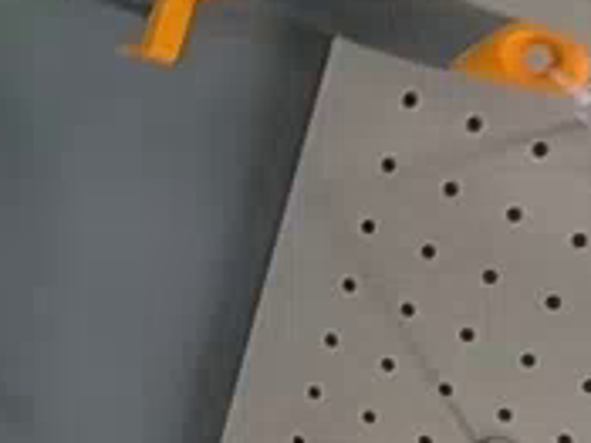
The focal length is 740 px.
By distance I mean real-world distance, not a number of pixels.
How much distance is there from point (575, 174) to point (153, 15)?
6.50 inches

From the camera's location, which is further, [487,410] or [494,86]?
[487,410]

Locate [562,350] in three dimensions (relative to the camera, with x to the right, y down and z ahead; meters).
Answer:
(0.113, 0.055, 0.296)

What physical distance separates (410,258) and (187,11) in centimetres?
13.2

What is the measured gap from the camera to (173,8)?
260 millimetres

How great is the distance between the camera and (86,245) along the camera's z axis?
1.366ft

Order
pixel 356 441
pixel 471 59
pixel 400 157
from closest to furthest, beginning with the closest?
1. pixel 471 59
2. pixel 400 157
3. pixel 356 441

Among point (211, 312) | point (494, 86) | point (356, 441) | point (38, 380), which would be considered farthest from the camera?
point (38, 380)

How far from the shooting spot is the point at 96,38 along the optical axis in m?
0.39

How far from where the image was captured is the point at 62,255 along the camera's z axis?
424 mm

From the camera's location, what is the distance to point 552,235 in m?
0.29

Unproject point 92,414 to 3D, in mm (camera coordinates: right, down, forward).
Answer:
(-114, 111, 441)

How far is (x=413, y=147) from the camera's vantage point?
305 millimetres

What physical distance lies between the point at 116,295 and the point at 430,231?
189 millimetres

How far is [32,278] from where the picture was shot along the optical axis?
1.429 ft

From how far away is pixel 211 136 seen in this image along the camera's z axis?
37.2cm

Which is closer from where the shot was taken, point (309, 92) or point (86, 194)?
point (309, 92)

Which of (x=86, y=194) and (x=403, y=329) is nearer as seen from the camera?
(x=403, y=329)

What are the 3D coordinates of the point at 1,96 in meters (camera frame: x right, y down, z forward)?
(-0.149, -0.064, 0.418)

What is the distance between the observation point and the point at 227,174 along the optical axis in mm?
373

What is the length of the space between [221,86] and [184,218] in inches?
2.77

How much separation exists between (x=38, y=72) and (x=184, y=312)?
14.2cm

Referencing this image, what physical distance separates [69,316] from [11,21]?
6.14 inches
